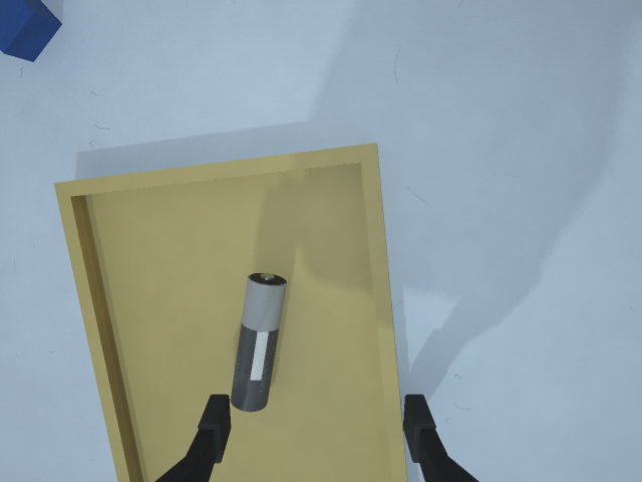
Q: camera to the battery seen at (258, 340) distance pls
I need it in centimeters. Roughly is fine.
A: 15
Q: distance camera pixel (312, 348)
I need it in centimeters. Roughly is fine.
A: 17
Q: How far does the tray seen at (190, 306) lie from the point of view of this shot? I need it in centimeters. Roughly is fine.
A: 17
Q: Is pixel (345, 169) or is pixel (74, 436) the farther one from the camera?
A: pixel (74, 436)
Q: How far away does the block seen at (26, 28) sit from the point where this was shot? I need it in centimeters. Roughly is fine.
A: 15
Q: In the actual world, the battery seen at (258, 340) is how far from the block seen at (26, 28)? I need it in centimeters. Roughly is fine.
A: 14
